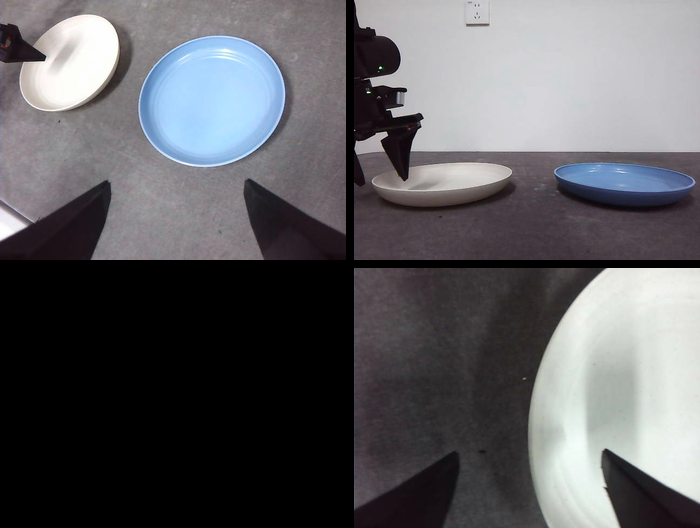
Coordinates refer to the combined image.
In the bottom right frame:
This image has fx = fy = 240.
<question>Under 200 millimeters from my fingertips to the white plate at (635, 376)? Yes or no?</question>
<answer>yes</answer>
